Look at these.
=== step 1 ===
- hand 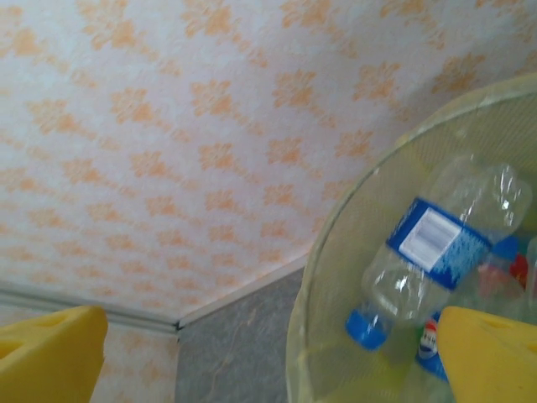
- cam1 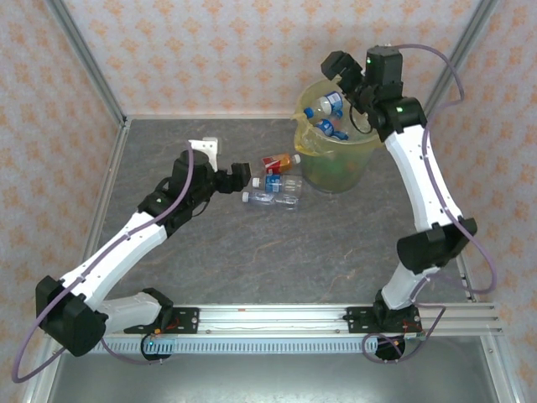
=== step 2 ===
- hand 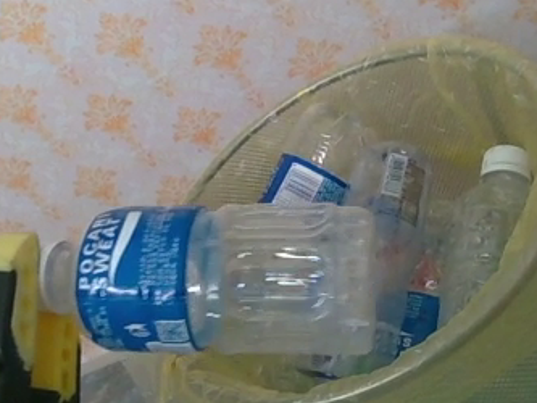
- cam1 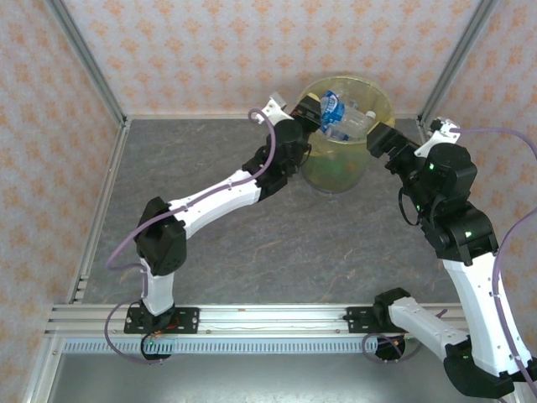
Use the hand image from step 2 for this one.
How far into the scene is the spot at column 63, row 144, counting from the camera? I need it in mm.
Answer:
~680 mm
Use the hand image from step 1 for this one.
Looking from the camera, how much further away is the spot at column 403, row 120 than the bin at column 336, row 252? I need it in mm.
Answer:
~163 mm
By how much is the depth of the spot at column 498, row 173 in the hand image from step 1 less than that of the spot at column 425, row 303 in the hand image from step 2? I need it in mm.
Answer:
187 mm
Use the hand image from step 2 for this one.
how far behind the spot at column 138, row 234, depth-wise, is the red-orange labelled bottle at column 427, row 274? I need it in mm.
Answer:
~144 mm
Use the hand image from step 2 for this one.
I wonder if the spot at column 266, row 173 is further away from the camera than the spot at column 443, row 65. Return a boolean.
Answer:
true
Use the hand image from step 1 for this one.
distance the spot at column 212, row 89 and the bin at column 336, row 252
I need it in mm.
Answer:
~231 mm
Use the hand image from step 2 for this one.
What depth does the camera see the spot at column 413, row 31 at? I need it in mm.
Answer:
~602 mm
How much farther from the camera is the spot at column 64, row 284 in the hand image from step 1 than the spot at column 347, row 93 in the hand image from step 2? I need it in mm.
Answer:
250 mm
